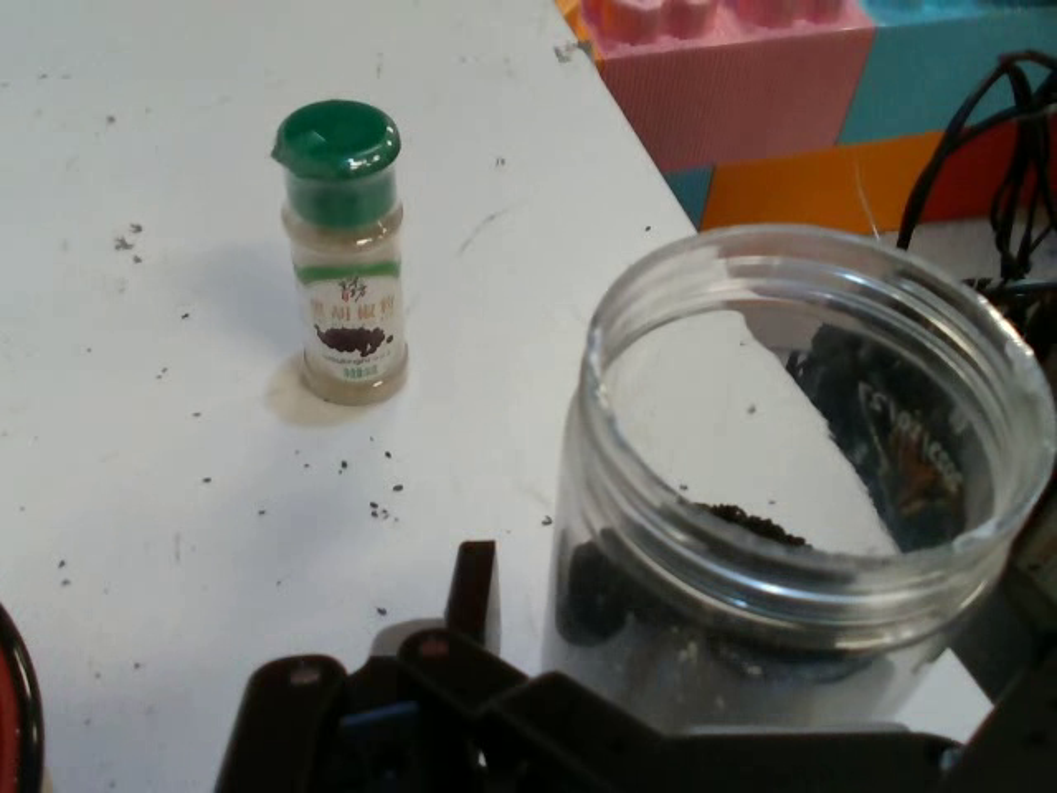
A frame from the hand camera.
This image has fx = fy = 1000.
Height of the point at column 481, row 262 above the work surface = 0.000 metres
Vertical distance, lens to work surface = 0.276 metres
